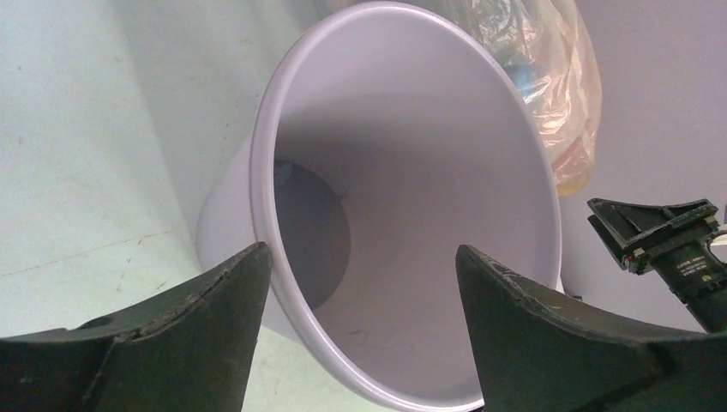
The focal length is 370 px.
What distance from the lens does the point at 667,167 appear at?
0.661 m

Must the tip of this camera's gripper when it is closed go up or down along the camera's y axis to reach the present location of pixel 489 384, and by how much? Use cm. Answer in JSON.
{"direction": "down", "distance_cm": 3.6}

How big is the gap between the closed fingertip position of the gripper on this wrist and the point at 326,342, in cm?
4.5

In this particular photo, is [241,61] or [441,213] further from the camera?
[241,61]

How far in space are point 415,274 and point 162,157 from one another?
0.287 meters

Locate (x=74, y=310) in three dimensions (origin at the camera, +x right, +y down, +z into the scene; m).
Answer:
(-0.254, 0.089, 0.318)

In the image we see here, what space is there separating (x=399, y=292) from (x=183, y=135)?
285mm

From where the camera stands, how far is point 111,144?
0.354 m

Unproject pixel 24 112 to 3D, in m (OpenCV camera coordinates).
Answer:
(-0.300, -0.084, 0.321)

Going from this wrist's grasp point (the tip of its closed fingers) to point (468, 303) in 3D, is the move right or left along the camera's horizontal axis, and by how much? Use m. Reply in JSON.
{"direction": "right", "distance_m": 0.038}

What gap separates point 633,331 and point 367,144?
0.337 meters

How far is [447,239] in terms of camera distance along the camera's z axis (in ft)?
1.161

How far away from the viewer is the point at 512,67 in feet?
1.283

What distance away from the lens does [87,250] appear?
0.330 meters

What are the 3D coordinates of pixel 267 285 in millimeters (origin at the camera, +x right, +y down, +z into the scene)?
(-39, 31, 146)

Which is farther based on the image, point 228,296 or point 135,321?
point 228,296

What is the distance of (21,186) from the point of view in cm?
31.1

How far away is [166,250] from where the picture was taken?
367mm

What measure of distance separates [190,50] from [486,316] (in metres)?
0.438

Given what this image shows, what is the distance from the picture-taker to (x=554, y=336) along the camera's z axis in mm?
72

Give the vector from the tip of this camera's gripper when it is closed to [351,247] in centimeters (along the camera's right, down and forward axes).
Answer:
(-1.6, 3.6, 34.5)

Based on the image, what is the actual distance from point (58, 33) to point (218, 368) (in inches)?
16.03

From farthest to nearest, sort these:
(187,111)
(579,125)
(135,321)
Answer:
(579,125) → (187,111) → (135,321)

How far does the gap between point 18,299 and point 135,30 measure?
10.94 inches

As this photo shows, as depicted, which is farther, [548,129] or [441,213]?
[548,129]

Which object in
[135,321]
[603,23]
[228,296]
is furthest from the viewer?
[603,23]

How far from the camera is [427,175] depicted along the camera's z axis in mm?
365
